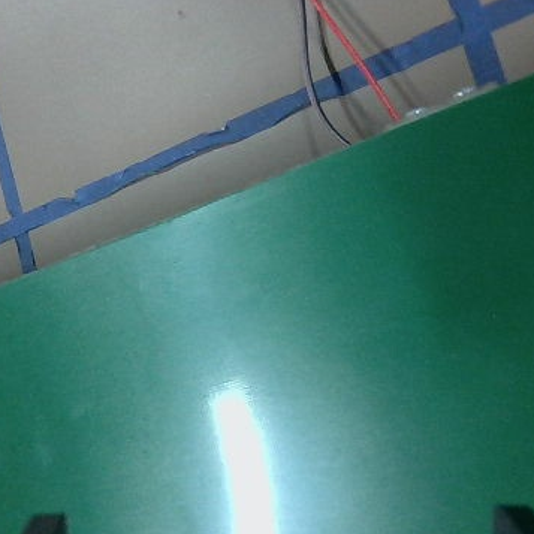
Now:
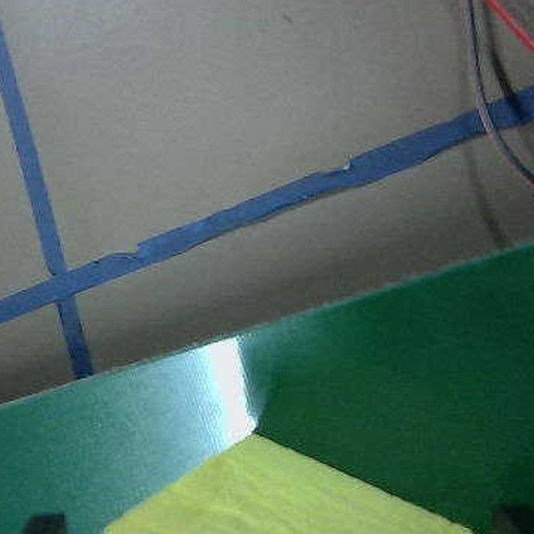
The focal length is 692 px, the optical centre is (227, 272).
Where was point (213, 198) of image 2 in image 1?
[129, 153]
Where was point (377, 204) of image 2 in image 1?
[244, 156]
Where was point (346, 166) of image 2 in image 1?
[223, 128]
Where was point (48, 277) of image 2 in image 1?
[8, 218]
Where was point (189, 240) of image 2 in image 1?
[112, 186]
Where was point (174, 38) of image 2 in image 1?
[100, 27]
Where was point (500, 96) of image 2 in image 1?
[327, 74]
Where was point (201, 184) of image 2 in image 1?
[120, 143]
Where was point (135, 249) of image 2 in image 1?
[73, 194]
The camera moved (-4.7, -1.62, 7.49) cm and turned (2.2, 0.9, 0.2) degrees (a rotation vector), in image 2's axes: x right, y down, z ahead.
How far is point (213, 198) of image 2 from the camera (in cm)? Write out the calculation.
In image 1: (129, 153)
Lens distortion: small
With the camera's turn undone = (129, 153) rotated by (-2.2, -0.9, -0.2) degrees = (118, 180)
Parallax in x = 118 - 213 = -95 px
Pixels from centre = 118 - 227 = -109 px
Depth = (focal length × move right - pixels from centre × move ahead) / parallax = (692 × (-4.7) - (-109) × 7.49) / (-95) = (-3252.4 - (-816.41)) / (-95) = -2435.99 / (-95) = 25.6 cm
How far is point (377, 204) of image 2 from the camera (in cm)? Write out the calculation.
In image 1: (244, 156)
Lens distortion: small
With the camera's turn undone = (244, 156) rotated by (-2.2, -0.9, -0.2) degrees = (233, 183)
Parallax in x = 233 - 377 = -144 px
Pixels from centre = 233 - 227 = 6 px
Depth = (focal length × move right - pixels from centre × move ahead) / parallax = (692 × (-4.7) - 6 × 7.49) / (-144) = (-3252.4 - 44.94) / (-144) = -3297.34 / (-144) = 22.9 cm
